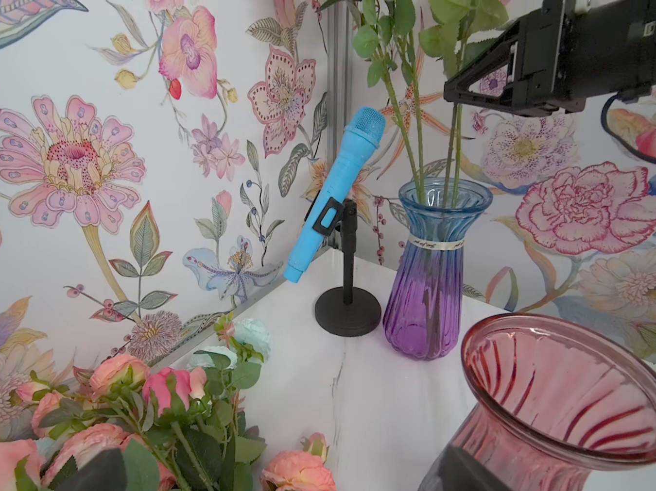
**Question:** When the gripper slides sideways to push the pink vase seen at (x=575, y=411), which side of the gripper leads, right or left, from the camera's view?
**Answer:** right

**Question:** On which side of the toy blue microphone, right or left as the camera sees it, should a brace go so it doesn't tip when the gripper pulls it sideways?
**Answer:** left

**Question:** Where would you grab the pink vase, its left or right side, to pull it out toward the nearest side edge of the image?
**Answer:** right

**Question:** Suppose you skip the pink vase except when it is farther from the camera than the toy blue microphone. Do you skip the pink vase?
**Answer:** yes

**Question:** Does the rose seen at (x=296, y=469) miss out on being the less distant of it and the pink vase from the lens?
**Answer:** yes

